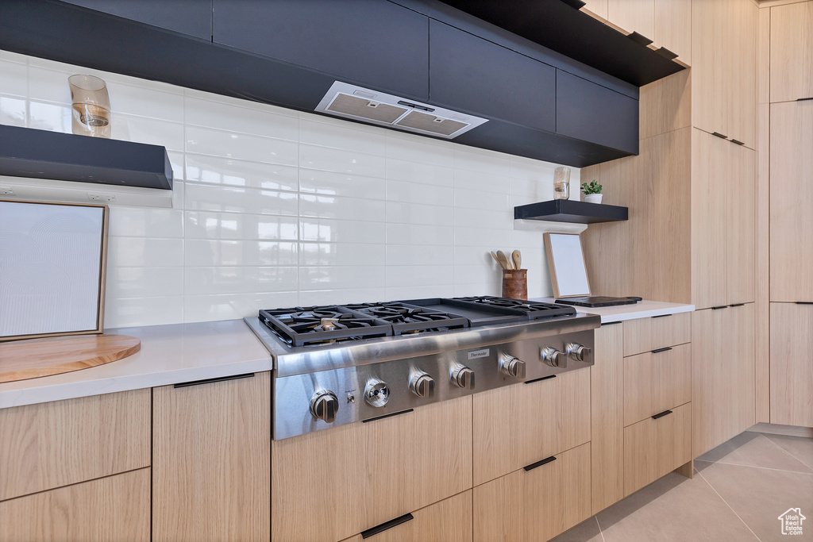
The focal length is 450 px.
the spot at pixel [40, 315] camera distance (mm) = 1380
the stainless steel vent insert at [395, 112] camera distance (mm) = 1850
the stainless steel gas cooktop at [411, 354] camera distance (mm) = 1363
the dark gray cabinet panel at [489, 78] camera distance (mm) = 1914
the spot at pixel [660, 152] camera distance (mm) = 2432
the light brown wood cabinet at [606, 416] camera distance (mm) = 1913
